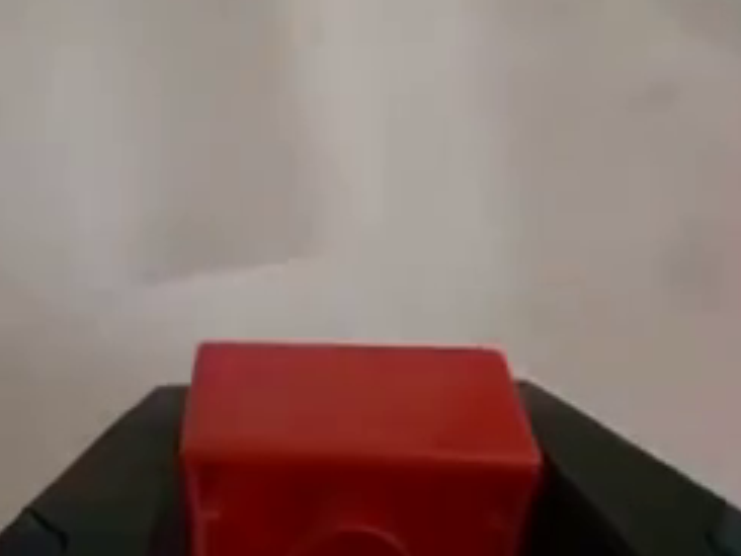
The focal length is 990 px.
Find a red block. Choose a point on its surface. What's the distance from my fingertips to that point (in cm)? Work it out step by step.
Where the fingertips would meet: pixel (341, 426), depth ≈ 10.9 cm
Red block: pixel (356, 451), depth ≈ 8.3 cm
Forward = object depth − fingertip depth = 8.3 − 10.9 = -2.6 cm
Right of the fingertips ≈ -0.1 cm
Down from the fingertips ≈ -0.2 cm
Total distance = √(forward² + right² + down²) = √((-2.6)² + (-0.1)² + (-0.2)²) = 2.6 cm
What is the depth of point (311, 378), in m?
0.09
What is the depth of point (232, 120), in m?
0.23
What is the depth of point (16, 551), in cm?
6.9
